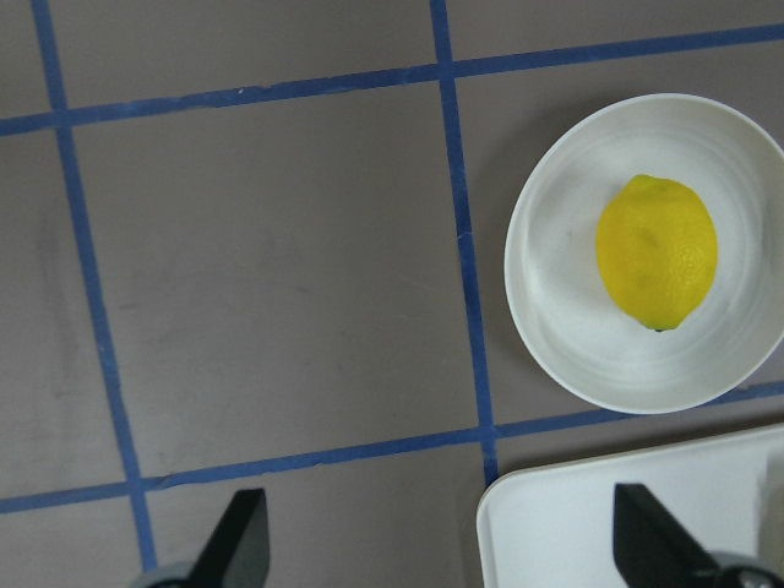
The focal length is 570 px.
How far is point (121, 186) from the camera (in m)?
0.351
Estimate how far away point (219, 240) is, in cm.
36.0
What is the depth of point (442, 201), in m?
0.365
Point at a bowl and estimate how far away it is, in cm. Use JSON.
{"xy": [621, 366], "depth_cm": 38.3}
